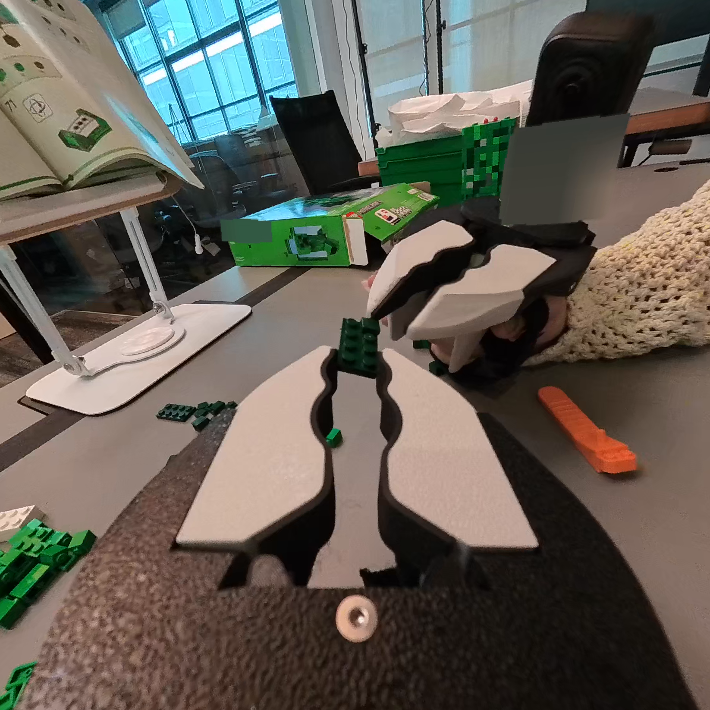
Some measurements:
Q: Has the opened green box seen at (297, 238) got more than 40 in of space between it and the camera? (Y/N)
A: N
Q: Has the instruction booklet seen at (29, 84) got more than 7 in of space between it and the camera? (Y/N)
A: Y
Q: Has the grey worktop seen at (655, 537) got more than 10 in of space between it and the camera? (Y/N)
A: N
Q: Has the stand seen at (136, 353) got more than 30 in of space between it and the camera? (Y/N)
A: N
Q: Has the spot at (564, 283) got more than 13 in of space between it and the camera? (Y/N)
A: N
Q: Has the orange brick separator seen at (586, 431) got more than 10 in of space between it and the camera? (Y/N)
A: N
